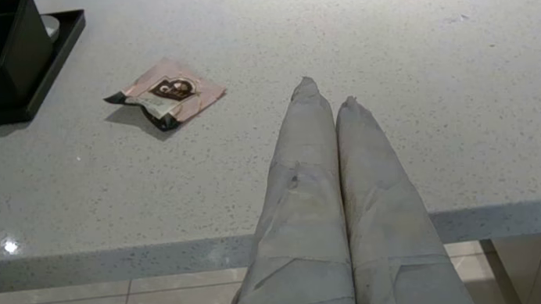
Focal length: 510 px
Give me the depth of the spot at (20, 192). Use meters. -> 0.449 meters.
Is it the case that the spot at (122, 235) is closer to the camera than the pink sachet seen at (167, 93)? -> Yes.
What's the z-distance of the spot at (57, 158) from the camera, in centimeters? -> 48.1 centimeters.
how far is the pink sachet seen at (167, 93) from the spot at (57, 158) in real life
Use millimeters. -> 123 millimeters.
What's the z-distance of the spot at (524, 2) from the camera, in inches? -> 24.2 inches.
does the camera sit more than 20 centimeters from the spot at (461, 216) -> Yes.
